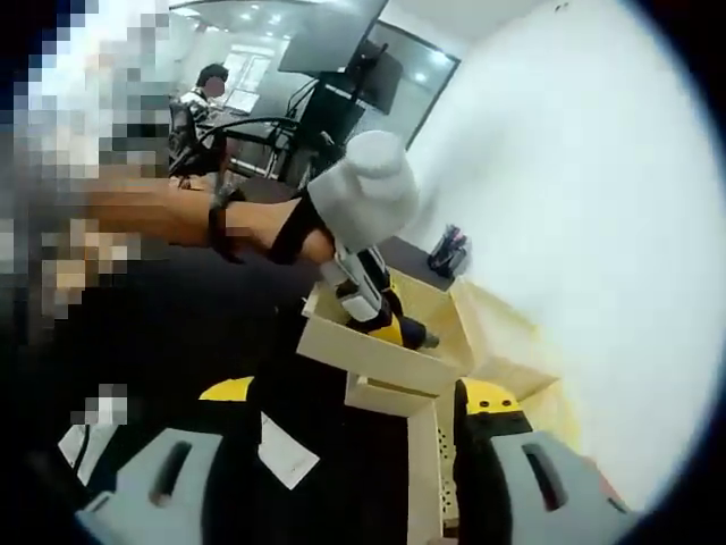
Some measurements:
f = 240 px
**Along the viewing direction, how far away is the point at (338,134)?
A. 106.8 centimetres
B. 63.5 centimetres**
A

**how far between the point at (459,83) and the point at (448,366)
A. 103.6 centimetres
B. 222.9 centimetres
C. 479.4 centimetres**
B

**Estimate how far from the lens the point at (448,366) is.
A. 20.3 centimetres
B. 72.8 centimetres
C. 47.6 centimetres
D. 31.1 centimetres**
A

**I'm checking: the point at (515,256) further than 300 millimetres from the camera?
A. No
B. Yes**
B

